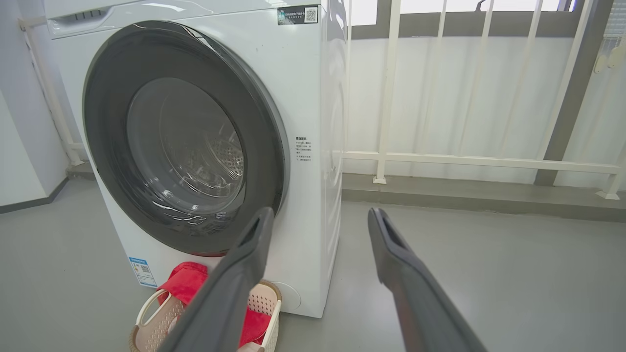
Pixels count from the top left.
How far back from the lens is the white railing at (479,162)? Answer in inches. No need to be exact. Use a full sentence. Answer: In camera coordinates, the white railing at (479,162) has a depth of 50 inches.
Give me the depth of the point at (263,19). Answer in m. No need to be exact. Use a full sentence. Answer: The range from the camera to the point at (263,19) is 0.39 meters.
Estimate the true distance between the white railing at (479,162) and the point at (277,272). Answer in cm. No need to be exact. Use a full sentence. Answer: The direct distance between the white railing at (479,162) and the point at (277,272) works out to 124 centimeters.
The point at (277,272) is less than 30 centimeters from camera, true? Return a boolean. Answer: False
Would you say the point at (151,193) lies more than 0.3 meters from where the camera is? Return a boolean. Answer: True
